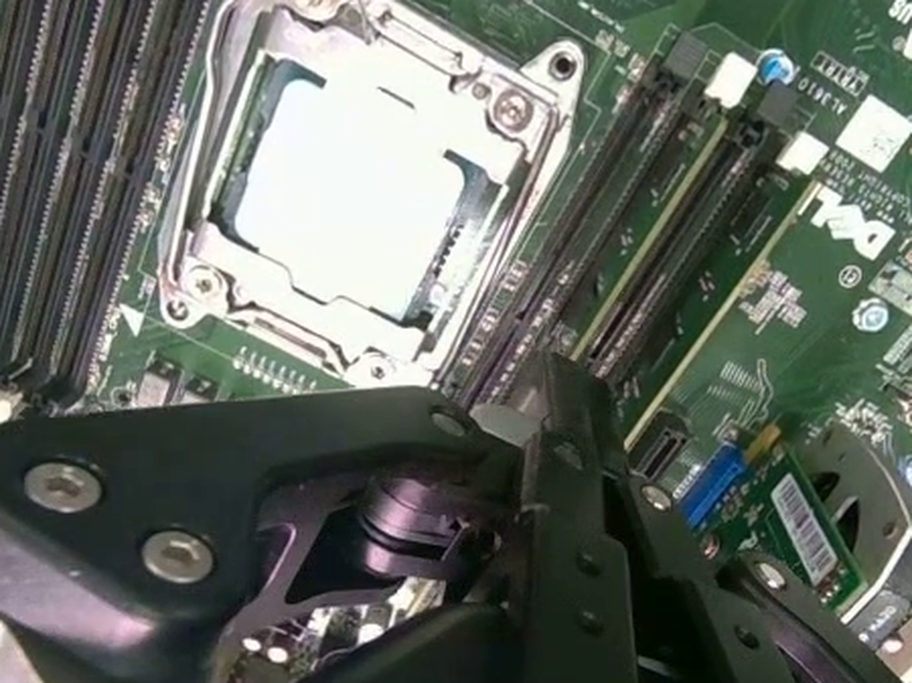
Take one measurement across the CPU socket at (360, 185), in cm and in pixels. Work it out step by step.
Actual size ~ 8.4 cm
Edge pixels: (305, 361), (416, 11)
Apparent size = sqrt((416 - 305)**2 + (361 - 11)**2) = 367 px
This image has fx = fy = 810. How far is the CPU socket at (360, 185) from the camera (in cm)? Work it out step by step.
Depth = focal length * actual size / apparent size = 810 * 8.4 / 367 = 18.5 cm
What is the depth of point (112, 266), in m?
0.196
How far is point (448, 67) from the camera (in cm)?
16.7
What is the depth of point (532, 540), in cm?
9.7
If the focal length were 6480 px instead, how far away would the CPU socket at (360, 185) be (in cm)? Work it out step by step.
Depth = focal length * actual size / apparent size = 6480 * 8.4 / 367 = 148.3 cm
